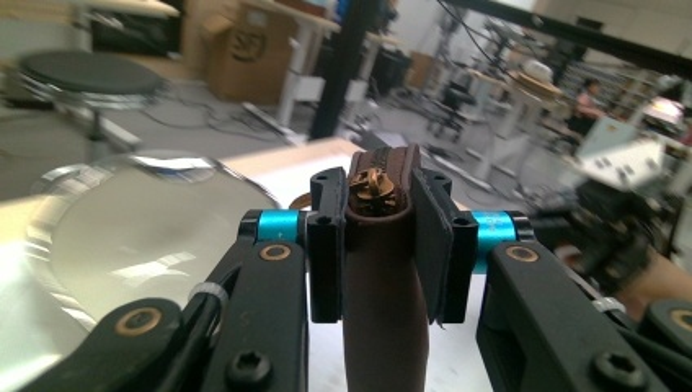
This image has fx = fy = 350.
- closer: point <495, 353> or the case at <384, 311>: point <495, 353>
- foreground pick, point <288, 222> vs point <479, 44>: point <288, 222>
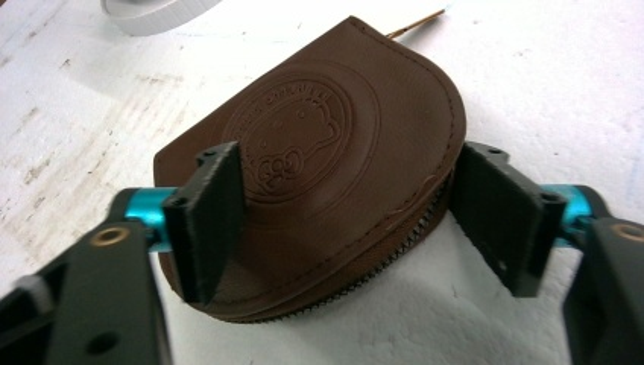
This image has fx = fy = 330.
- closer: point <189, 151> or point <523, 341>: point <523, 341>
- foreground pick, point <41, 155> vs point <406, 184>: point <406, 184>
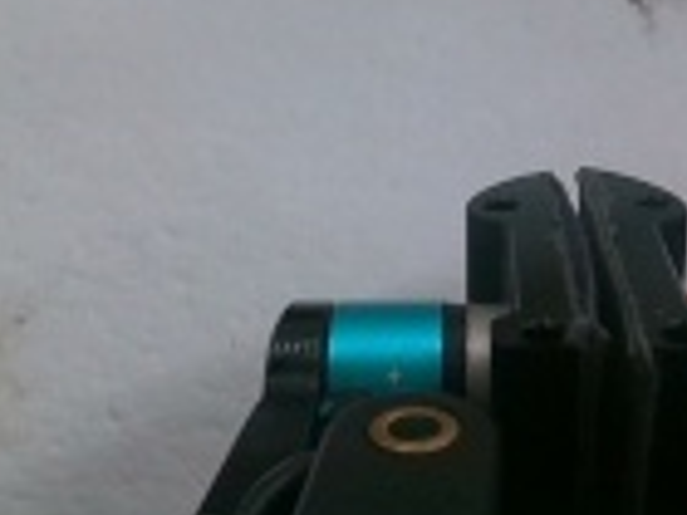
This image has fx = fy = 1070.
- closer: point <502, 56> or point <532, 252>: point <532, 252>
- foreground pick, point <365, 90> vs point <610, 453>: point <610, 453>
